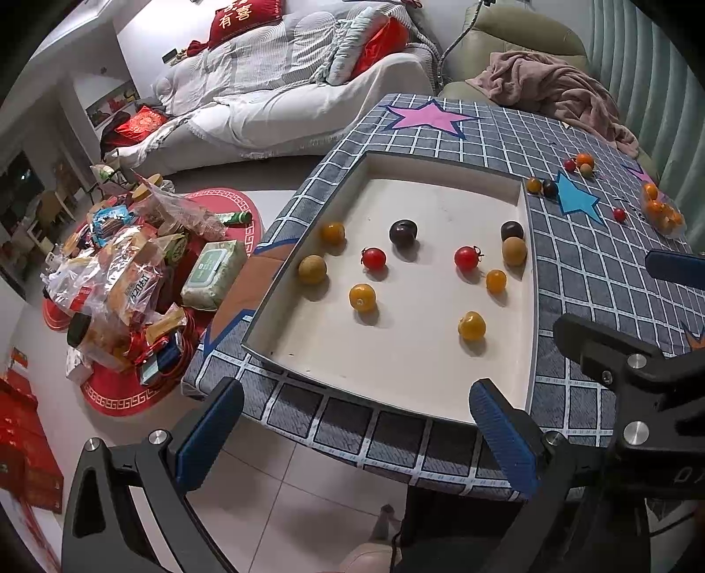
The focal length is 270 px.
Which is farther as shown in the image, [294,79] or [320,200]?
[294,79]

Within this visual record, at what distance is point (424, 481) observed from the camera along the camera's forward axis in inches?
5.96

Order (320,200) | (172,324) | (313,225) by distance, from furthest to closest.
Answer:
(172,324), (320,200), (313,225)

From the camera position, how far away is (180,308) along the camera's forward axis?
439 millimetres

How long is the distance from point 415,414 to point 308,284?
0.150 metres

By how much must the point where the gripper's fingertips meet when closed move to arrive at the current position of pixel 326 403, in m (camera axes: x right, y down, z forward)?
(-0.021, 0.040, 0.060)

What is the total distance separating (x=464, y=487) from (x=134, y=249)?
687 mm

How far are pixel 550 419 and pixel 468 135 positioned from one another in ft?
1.533

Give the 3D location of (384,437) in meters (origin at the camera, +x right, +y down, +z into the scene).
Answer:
(0.020, 0.094, 0.172)

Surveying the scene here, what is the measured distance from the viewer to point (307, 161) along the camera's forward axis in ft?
4.499

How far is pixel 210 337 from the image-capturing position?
232mm

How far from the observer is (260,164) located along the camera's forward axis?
147.4cm

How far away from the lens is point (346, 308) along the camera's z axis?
23.4 centimetres

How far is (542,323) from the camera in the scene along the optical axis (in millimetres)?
201

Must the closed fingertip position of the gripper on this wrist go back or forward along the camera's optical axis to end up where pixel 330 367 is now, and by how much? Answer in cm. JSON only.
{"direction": "forward", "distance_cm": 7.7}

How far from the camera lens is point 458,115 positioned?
1.508ft

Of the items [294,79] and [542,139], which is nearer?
[542,139]

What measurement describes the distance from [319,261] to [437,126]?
0.401 meters

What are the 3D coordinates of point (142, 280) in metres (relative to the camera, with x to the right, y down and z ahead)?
(-0.433, -0.043, 0.426)

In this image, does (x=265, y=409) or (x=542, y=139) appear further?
(x=542, y=139)

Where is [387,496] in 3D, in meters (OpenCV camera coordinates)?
(0.084, 0.505, 0.573)

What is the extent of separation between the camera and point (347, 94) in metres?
0.850

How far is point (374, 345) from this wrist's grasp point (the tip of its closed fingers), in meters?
0.083

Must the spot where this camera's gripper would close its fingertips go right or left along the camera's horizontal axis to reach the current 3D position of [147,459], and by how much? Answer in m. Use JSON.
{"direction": "left", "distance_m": 0.060}

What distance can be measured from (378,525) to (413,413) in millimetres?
609

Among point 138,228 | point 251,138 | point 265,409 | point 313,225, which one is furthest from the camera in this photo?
point 251,138

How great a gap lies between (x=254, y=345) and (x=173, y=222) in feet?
1.977
